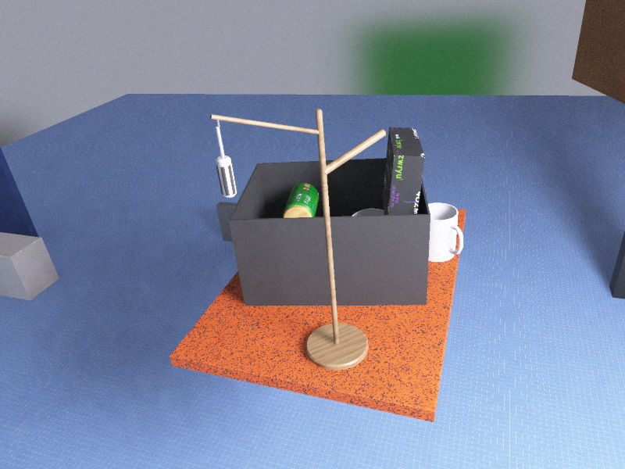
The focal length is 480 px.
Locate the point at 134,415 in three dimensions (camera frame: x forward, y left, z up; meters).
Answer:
(1.891, 0.693, -0.706)

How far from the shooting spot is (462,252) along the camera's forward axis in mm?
2679

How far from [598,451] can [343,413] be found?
859 millimetres

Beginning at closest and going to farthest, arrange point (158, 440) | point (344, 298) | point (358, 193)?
point (344, 298), point (358, 193), point (158, 440)

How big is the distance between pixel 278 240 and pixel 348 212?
13.24 inches

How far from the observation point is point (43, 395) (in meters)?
2.02

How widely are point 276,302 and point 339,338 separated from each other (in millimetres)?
190

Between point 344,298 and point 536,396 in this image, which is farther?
point 536,396

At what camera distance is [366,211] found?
1110 mm

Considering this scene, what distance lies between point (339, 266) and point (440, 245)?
28.8cm

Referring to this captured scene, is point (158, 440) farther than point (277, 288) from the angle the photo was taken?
Yes

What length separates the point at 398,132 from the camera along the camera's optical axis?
106.6cm

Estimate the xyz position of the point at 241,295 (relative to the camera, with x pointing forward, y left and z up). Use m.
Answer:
(1.125, 0.164, -0.142)

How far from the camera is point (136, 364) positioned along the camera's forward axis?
2.13m

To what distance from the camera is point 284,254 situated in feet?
3.31

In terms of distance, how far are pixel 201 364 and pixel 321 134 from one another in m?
0.52

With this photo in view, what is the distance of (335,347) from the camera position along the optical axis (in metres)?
0.93

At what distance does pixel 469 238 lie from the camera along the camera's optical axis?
2791mm

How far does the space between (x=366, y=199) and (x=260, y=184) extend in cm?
27.5

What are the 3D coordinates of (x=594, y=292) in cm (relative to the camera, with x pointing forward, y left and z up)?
(229.2, -133.1, -27.5)

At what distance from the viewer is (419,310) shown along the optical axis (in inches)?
40.46

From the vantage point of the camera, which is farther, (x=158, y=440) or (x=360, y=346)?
(x=158, y=440)

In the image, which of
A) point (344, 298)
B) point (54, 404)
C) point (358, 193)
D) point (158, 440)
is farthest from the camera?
point (54, 404)
